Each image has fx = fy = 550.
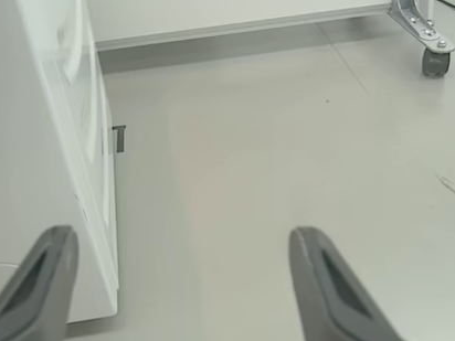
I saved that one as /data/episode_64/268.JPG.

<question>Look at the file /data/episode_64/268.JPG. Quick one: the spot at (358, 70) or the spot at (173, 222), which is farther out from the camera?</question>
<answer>spot at (358, 70)</answer>
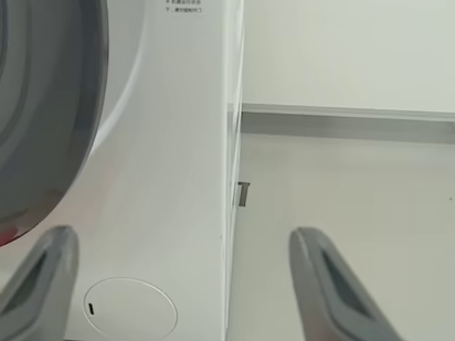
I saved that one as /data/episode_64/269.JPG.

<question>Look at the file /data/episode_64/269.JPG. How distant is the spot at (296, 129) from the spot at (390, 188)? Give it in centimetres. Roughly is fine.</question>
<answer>24</answer>
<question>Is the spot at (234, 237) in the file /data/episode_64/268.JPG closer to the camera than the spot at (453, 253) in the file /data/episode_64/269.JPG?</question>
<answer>Yes.</answer>
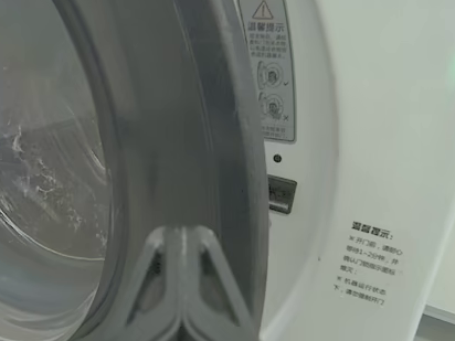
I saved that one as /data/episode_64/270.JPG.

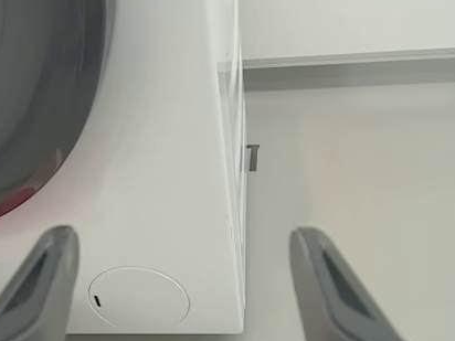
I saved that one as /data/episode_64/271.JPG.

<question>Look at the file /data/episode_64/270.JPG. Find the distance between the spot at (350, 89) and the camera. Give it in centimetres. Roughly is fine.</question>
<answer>26</answer>
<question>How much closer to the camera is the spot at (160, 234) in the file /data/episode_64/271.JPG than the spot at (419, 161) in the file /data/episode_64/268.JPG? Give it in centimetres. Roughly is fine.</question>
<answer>28</answer>
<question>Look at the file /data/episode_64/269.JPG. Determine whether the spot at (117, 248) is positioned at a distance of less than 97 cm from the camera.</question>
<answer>Yes.</answer>
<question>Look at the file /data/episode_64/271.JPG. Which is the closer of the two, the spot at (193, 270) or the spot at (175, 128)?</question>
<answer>spot at (175, 128)</answer>
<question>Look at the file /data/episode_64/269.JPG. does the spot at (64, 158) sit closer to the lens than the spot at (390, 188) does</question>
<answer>Yes.</answer>
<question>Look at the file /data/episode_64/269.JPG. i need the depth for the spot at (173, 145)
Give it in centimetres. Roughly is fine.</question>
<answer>45</answer>
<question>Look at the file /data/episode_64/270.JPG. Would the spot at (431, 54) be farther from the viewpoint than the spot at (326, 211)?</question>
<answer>No.</answer>
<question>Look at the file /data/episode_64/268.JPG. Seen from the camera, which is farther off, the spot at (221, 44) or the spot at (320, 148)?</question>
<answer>spot at (221, 44)</answer>
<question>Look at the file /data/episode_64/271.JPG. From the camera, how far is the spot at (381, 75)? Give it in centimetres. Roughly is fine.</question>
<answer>105</answer>
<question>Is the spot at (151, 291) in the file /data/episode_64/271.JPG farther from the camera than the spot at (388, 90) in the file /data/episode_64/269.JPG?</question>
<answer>No.</answer>
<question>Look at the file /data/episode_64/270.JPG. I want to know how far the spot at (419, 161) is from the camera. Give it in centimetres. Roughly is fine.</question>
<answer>26</answer>
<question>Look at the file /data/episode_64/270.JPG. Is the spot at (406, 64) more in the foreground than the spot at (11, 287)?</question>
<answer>Yes.</answer>
